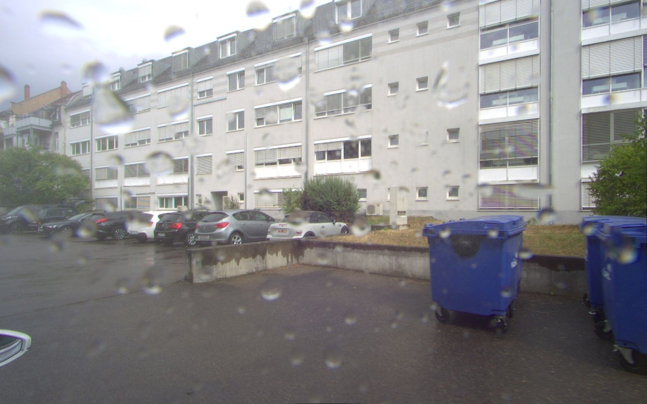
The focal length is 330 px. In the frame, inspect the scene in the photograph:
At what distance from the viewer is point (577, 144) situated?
15583 mm

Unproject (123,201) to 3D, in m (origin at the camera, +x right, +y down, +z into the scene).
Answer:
(-20.14, -0.64, 33.18)

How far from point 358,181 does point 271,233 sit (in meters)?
10.6

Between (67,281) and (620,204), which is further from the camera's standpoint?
(620,204)

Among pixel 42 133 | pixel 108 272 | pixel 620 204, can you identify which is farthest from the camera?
pixel 42 133

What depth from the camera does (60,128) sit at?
128ft

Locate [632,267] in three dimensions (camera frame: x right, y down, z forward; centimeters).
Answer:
(271, 50, 290)

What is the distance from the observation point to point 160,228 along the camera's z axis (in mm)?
13527

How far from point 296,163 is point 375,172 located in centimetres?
604

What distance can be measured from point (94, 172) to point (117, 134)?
5355 millimetres

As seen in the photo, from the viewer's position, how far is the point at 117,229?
16737mm

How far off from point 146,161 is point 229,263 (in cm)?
2919

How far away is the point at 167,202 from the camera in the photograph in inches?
1256

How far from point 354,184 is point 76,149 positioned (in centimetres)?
3633

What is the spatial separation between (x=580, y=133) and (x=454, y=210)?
6584 mm

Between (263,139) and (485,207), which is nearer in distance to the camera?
(485,207)

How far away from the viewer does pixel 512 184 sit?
55.0ft

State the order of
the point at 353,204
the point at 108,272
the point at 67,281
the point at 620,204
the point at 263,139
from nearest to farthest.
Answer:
the point at 67,281 < the point at 108,272 < the point at 620,204 < the point at 353,204 < the point at 263,139

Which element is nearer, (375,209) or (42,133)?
(375,209)

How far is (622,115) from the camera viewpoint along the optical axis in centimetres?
1478

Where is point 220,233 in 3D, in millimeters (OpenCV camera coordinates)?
(-3680, 867, 11769)

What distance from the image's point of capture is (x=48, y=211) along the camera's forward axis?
20846 mm

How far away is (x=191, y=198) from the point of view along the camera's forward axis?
28408 millimetres
